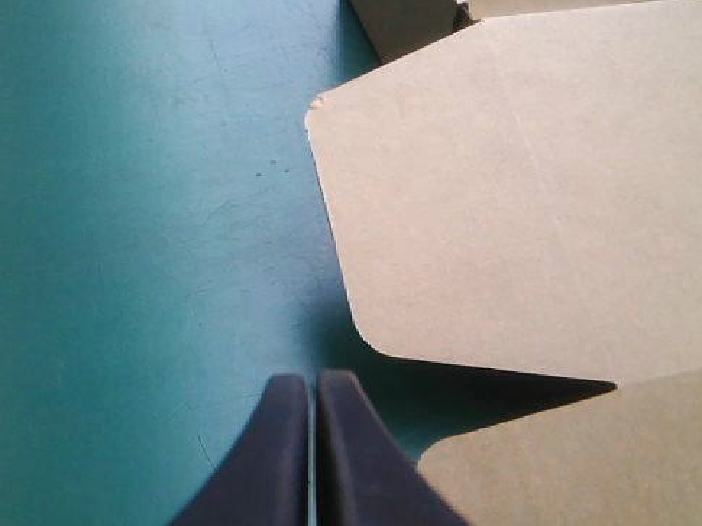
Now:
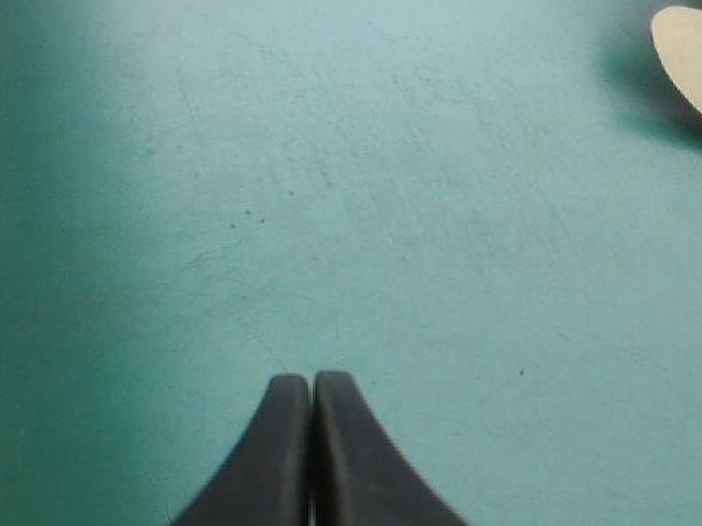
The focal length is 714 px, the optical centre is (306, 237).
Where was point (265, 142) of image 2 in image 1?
[290, 93]
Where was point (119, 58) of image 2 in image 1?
[147, 7]
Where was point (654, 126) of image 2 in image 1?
hidden
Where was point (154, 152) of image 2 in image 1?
[182, 101]
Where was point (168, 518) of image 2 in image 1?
[199, 441]
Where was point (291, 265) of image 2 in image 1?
[315, 213]
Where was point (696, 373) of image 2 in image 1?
hidden
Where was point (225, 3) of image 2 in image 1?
out of view
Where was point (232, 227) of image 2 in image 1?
[258, 176]
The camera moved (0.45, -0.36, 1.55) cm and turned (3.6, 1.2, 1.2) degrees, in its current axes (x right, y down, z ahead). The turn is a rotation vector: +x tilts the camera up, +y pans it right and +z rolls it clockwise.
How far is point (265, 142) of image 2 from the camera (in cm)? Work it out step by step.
In image 1: (290, 93)
Lens distortion: small
With the camera's turn undone = (290, 93) rotated by (-3.6, -1.2, -1.2) degrees = (273, 140)
Shift in x = 273 - 265 = 8 px, too small to triangulate
Depth ≈ 45.4 cm
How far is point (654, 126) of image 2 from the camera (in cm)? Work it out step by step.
In image 1: hidden, so can't triangulate
Depth ≈ 48.5 cm
